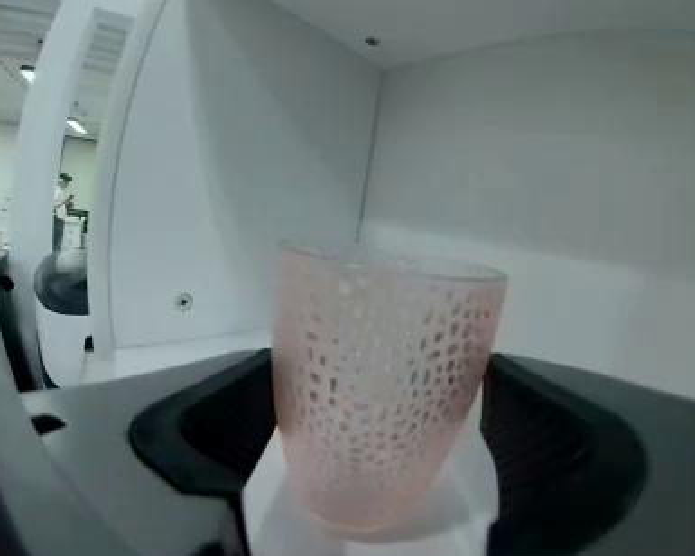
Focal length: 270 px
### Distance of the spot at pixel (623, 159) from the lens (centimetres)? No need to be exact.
12

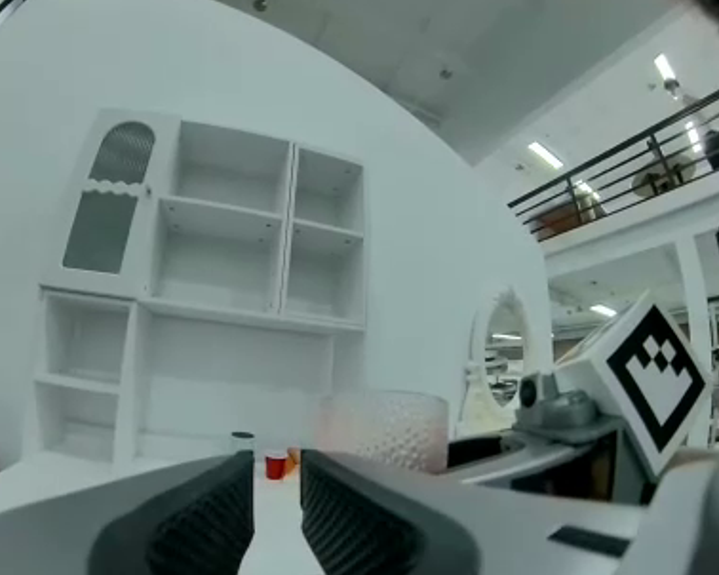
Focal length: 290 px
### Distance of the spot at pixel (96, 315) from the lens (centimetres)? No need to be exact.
68

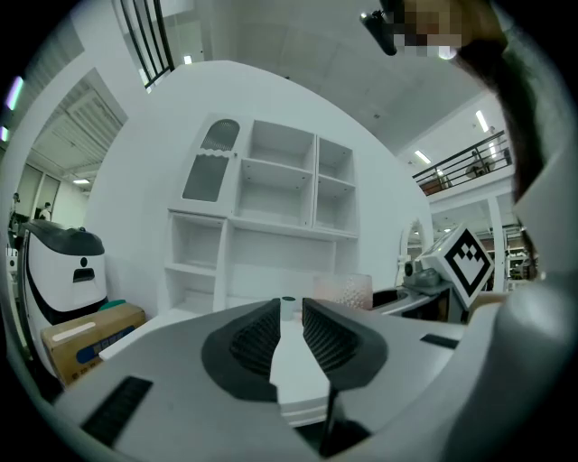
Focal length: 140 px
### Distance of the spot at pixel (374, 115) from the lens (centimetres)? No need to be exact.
330

